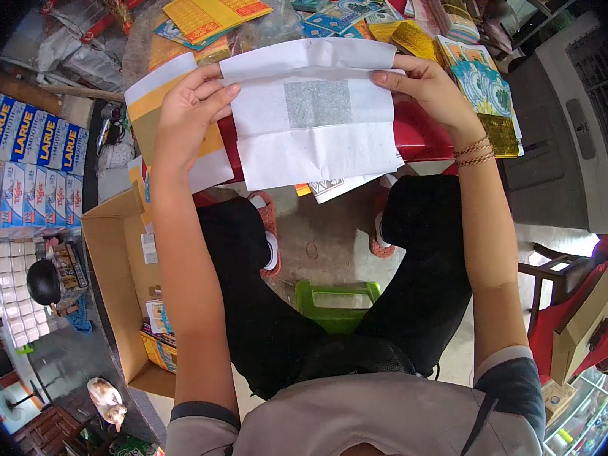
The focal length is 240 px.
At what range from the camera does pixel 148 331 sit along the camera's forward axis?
2.403 ft

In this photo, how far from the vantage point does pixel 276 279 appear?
77.1 cm

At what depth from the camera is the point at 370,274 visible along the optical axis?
77.1 cm

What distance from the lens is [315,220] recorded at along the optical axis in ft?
2.54

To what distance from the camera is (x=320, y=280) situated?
77.5cm

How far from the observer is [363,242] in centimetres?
75.7

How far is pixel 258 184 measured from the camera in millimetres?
276

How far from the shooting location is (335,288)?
2.553 ft

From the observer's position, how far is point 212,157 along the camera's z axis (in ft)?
0.90

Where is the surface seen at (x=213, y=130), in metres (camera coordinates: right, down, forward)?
(-0.113, -0.122, 0.259)

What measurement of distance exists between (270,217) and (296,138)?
50.8 cm

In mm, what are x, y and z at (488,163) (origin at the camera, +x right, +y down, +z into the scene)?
(209, -76, 198)

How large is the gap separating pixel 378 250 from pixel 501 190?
1.813ft

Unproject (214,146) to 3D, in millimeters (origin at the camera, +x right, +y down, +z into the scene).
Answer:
(-113, -103, 269)
